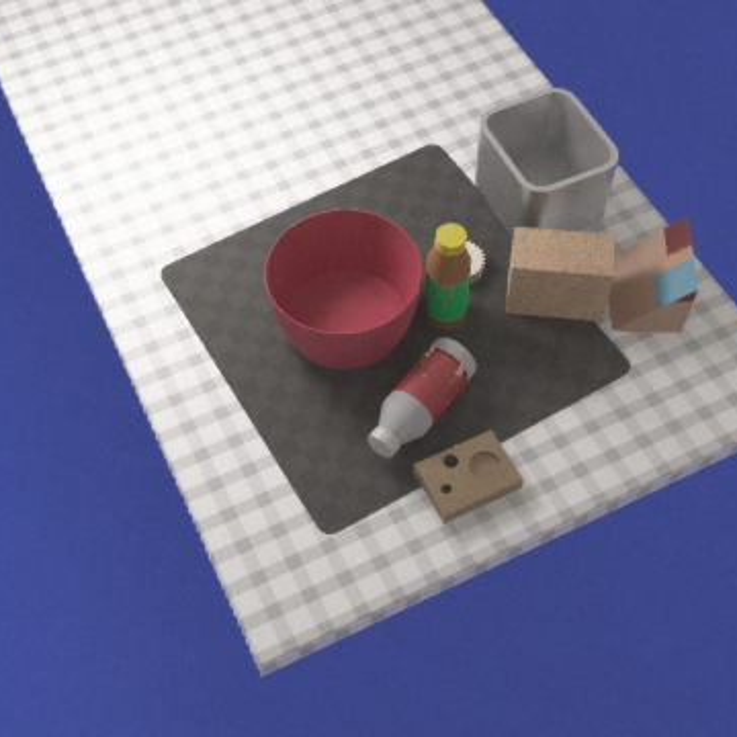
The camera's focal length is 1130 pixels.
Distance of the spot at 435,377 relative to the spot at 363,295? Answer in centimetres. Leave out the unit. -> 15.9
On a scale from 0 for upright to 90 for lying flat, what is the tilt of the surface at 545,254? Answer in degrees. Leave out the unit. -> 90
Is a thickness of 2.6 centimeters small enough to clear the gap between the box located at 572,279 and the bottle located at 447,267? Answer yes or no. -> yes
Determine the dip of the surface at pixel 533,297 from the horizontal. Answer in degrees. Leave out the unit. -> 90
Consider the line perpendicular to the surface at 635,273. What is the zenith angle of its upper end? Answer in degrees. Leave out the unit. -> 46
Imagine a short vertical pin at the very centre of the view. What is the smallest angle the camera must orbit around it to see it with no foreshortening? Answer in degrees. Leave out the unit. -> 57
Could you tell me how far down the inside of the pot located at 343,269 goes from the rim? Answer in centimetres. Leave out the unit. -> 8.3
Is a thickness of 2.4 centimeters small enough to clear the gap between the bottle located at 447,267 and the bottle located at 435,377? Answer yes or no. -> yes
